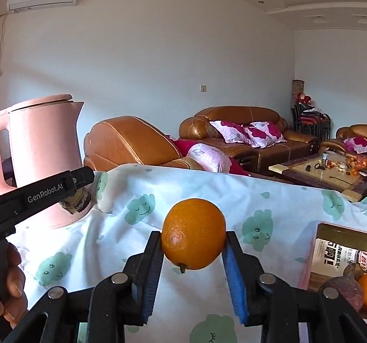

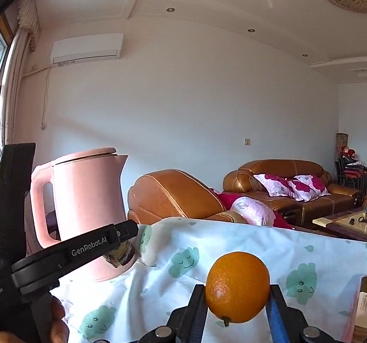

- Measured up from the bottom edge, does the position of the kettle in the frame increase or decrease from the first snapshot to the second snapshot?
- decrease
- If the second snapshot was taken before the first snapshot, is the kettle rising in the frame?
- yes
